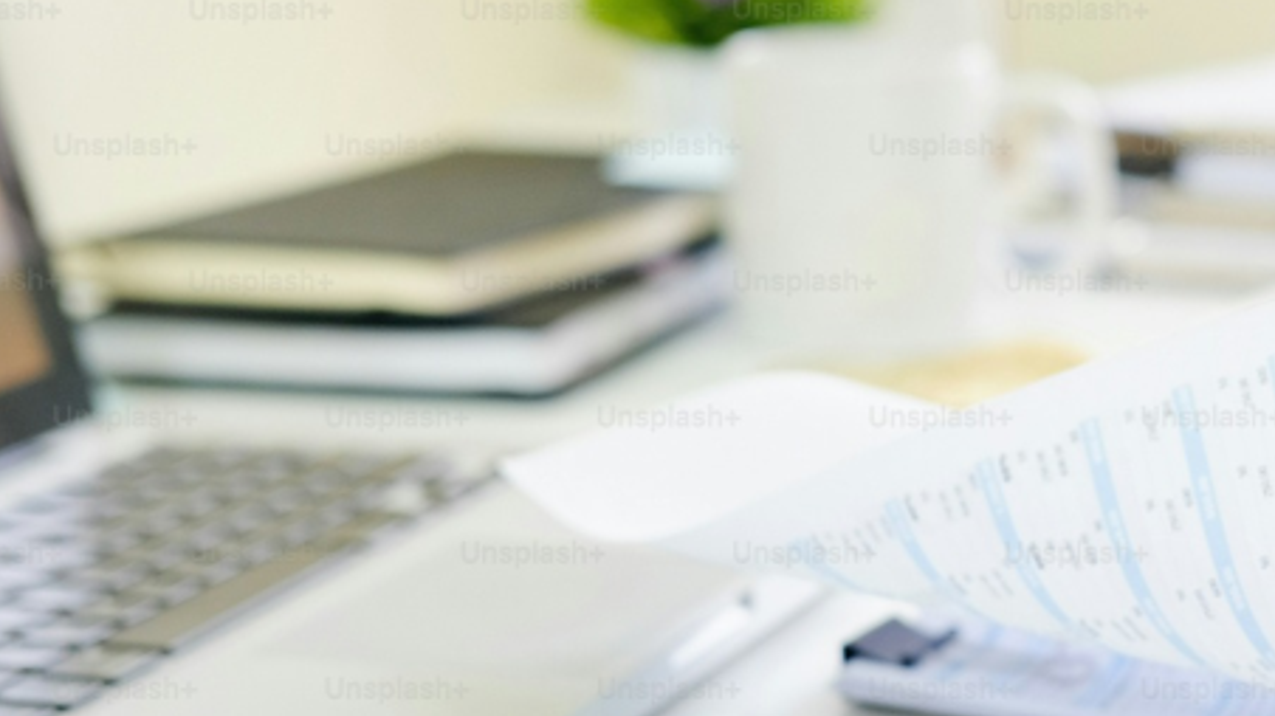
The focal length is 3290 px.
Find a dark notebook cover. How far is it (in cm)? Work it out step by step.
Position in the image: (421, 207)
Endpoints: (122, 241), (681, 195)
Size in pixels = √((681 - 122)² + (241 - 195)²) = 561 px
Actual size ≈ 19.1 cm
Distance = focal length · actual size / size in pixels = 3290 · 19.1 / 561 = 112.0 cm
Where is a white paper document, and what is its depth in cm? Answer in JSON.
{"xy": [1157, 469], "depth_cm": 69.4}
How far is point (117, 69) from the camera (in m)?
1.33
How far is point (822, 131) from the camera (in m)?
1.10
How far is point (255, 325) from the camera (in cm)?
106.6
